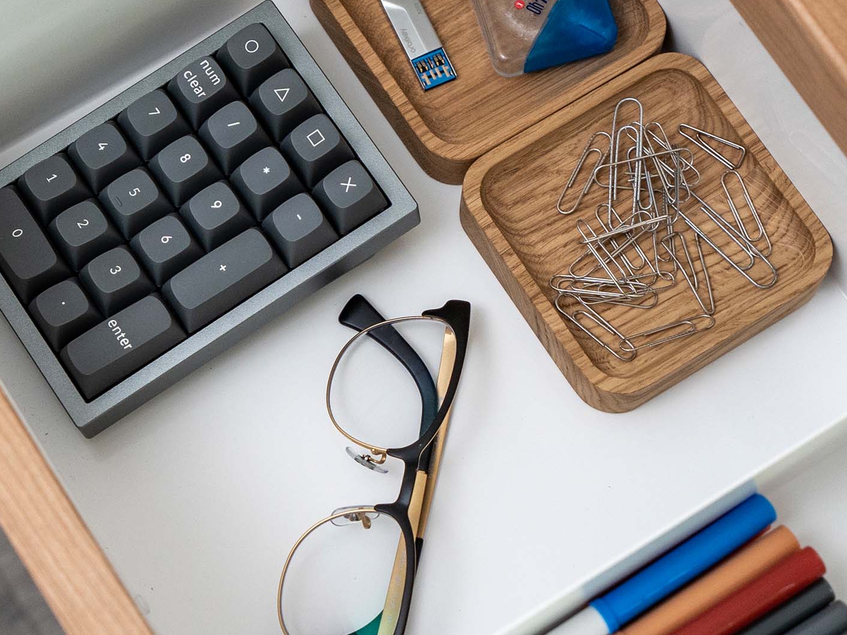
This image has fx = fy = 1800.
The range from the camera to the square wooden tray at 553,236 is 575 mm.
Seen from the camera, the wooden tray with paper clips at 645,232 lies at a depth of 576 mm.
